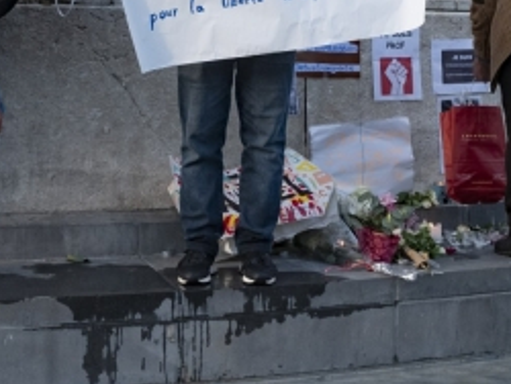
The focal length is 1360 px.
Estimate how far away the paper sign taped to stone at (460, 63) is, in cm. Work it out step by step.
Endpoints: (432, 88), (489, 88)
Actual size ≈ 29.9 cm
Apparent size = 489 − 432 = 57 px
Distance from the camera = focal length × actual size / apparent size = 1360 × 29.9 / 57 = 713.4 cm
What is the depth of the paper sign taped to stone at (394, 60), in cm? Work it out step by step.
Endpoints: (397, 34), (397, 100)
Actual size ≈ 33.7 cm
Apparent size = 100 − 34 = 66 px
Distance from the camera = focal length × actual size / apparent size = 1360 × 33.7 / 66 = 694.4 cm
